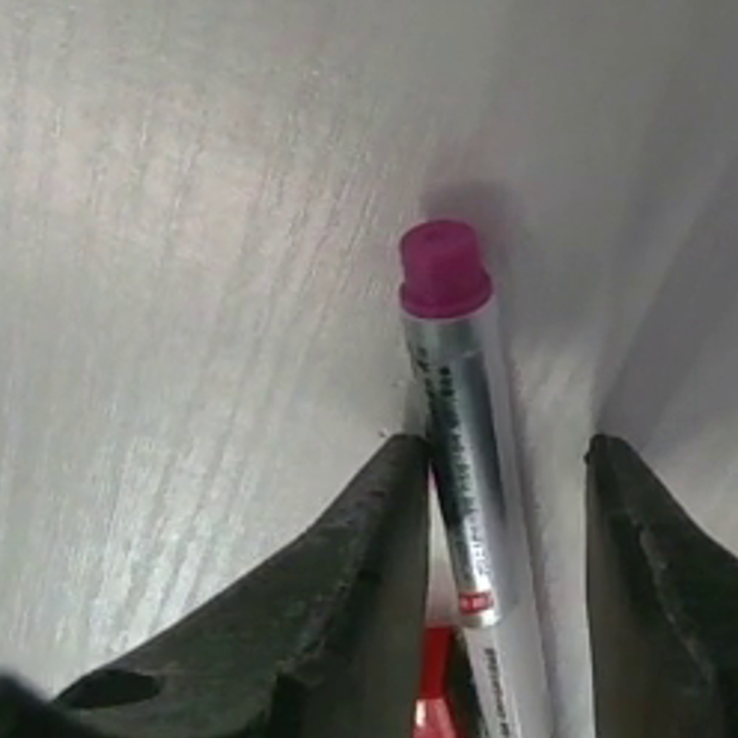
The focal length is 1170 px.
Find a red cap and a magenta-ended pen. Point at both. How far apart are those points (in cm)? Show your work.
Red cap: pixel (444, 706), depth ≈ 16.3 cm
Magenta-ended pen: pixel (444, 296), depth ≈ 13.0 cm
Offset in the image plane ≈ 5.7 cm
Depth offset = 16.3 − 13.0 = 3.3 cm
Distance = √(offset in the image plane² + depth offset²) = √(5.7² + 3.3²) = 6.6 cm
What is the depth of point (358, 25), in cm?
12.1
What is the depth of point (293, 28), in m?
0.121
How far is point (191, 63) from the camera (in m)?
0.123
